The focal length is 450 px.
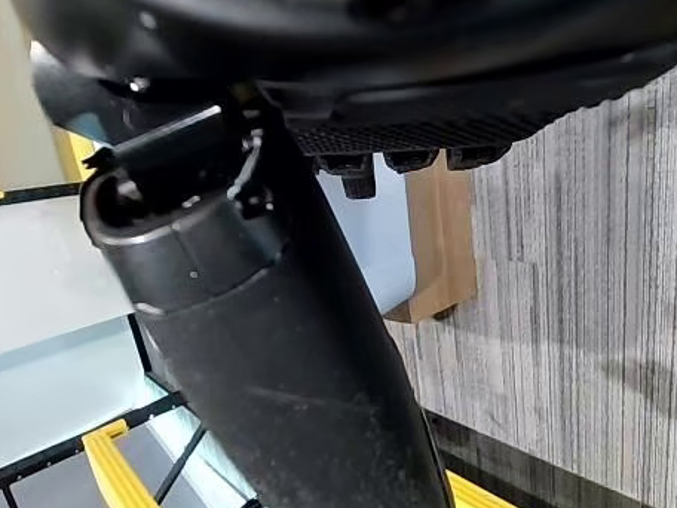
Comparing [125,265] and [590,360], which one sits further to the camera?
[590,360]

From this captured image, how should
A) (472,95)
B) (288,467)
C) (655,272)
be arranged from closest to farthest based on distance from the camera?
(472,95), (288,467), (655,272)

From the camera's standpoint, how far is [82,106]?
0.069 meters

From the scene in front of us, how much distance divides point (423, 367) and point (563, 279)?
41.1 cm

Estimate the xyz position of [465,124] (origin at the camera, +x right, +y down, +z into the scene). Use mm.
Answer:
(22, -23, 78)

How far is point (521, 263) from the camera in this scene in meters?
0.758

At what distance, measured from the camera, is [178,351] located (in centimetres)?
8.4

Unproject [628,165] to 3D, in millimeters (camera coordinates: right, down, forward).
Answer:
(394, -120, 598)

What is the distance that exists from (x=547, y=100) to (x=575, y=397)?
81.3 centimetres

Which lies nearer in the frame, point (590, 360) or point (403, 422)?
point (403, 422)

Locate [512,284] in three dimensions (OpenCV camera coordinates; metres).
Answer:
(0.311, 0.054, 0.784)

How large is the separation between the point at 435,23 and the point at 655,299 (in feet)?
2.338

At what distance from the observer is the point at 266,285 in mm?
79

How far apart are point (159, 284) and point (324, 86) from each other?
4.2cm

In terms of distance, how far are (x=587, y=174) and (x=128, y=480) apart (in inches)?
39.09

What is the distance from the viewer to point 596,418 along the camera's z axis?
719 mm

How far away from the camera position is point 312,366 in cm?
8.5

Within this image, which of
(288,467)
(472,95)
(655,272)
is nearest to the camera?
(472,95)

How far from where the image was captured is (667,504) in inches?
25.91

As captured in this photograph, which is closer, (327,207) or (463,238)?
(327,207)

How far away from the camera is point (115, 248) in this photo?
0.242 ft

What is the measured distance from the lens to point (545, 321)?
75.0cm

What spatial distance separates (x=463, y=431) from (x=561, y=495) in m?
0.218
